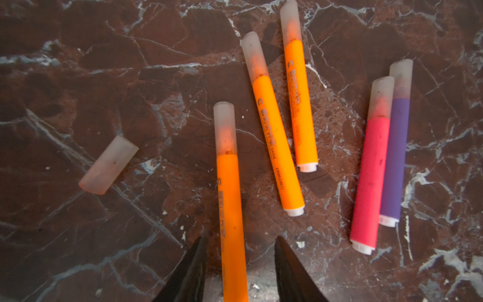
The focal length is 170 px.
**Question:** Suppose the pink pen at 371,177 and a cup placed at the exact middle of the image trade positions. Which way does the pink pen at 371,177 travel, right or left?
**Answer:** Left

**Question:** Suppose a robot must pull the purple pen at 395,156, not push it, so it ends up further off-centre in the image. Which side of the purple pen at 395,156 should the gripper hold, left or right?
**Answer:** Right

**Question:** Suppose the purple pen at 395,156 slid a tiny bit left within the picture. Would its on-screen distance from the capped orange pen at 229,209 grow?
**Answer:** No

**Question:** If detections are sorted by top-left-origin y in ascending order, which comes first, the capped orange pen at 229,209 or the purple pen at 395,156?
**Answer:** The purple pen

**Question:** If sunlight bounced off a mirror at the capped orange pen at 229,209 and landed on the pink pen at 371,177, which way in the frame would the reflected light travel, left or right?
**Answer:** Right

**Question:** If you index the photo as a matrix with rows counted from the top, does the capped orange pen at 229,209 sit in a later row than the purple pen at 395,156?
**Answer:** Yes

